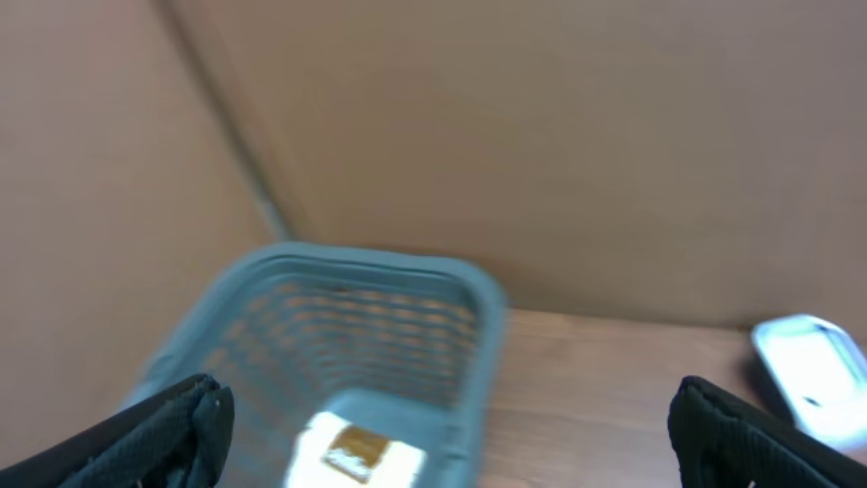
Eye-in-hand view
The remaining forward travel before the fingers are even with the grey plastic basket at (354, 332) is 0.355 m.
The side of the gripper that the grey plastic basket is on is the left.
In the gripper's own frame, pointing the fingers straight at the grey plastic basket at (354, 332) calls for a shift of 0.096 m left and 0.252 m down.
